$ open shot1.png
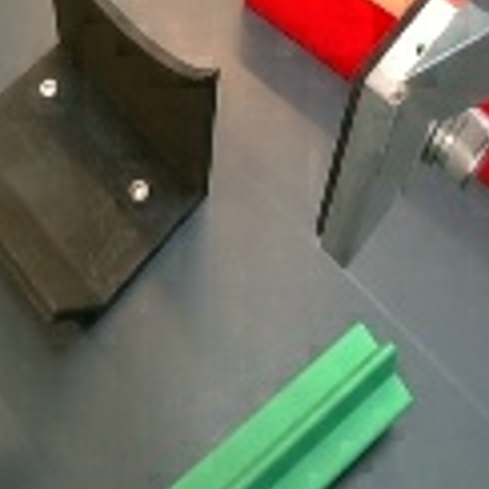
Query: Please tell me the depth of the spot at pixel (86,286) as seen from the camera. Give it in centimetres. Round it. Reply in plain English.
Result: From the viewpoint of this photo, the spot at pixel (86,286) is 30 cm away.
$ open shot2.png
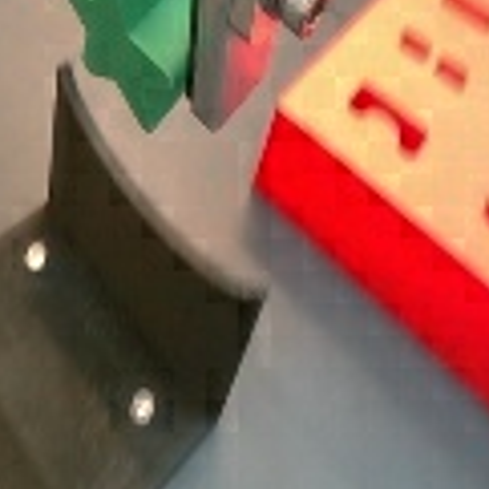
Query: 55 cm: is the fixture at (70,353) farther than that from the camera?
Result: no
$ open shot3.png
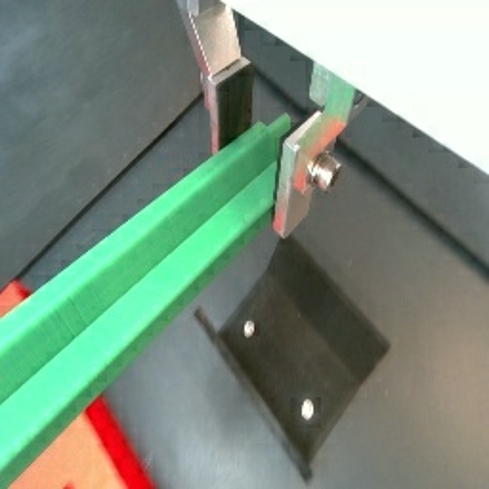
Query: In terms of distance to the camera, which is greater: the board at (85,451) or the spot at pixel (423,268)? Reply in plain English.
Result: Measured from the camera, the farther of the board at (85,451) and the spot at pixel (423,268) is the spot at pixel (423,268).
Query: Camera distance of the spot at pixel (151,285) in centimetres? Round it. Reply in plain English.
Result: The spot at pixel (151,285) lies at roughly 11 cm from the camera.
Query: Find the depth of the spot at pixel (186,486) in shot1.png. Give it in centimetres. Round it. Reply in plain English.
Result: The spot at pixel (186,486) in shot1.png has a depth from the camera of 26 cm.
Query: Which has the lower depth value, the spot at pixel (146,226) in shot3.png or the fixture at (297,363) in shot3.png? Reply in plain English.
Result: Between the spot at pixel (146,226) in shot3.png and the fixture at (297,363) in shot3.png, the one closer to the camera is the spot at pixel (146,226) in shot3.png.
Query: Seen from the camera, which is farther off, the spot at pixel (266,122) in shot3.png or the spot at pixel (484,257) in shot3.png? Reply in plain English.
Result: Comparing the spot at pixel (484,257) in shot3.png and the spot at pixel (266,122) in shot3.png, the more distant object is the spot at pixel (266,122) in shot3.png.
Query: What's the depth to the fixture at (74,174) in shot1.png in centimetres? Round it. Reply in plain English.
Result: The distance between the lens and the fixture at (74,174) in shot1.png is 33 cm.
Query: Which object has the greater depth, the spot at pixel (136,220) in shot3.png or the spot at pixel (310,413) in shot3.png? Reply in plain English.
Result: Ranking the spot at pixel (136,220) in shot3.png and the spot at pixel (310,413) in shot3.png by depth, the farther comes out as the spot at pixel (310,413) in shot3.png.
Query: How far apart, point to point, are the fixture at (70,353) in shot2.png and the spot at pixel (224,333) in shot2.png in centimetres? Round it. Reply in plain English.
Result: The real-world distance between the fixture at (70,353) in shot2.png and the spot at pixel (224,333) in shot2.png is approximately 7 cm.
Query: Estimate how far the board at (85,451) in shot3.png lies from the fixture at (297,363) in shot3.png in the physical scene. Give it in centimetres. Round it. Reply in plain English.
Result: In the real scene, the fixture at (297,363) in shot3.png and the board at (85,451) in shot3.png are separated by 19 cm, point to point.
